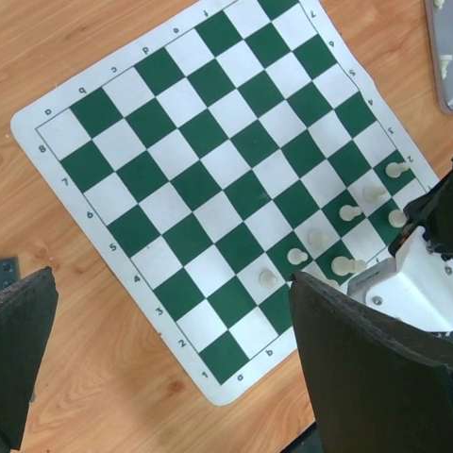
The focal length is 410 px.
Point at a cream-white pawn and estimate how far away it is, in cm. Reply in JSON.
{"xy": [350, 211], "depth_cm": 41.2}
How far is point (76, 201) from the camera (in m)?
0.378
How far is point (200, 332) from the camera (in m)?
0.387
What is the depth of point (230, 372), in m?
0.390
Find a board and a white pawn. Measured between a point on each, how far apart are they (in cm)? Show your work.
Board: pixel (203, 146), depth ≈ 39.9 cm
White pawn: pixel (394, 169), depth ≈ 42.5 cm
Offset across the image ≈ 20.4 cm
Depth offset = 42.5 - 39.9 = 2.6 cm
Distance = √(offset across the image² + depth offset²) = √(20.4² + 2.6²) = 20.6 cm
